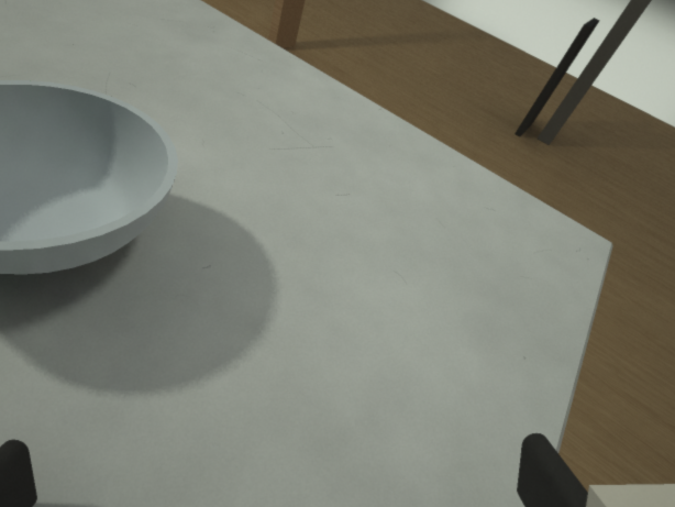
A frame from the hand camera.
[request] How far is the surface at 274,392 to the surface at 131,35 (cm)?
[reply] 23.7 cm
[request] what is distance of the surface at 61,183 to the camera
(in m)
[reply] 0.162 m
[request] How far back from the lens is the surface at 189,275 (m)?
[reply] 0.155 m
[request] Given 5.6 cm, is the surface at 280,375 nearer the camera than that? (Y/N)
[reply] N
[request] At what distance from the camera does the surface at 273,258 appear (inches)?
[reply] 6.8 in
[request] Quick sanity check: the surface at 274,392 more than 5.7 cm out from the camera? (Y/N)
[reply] Y
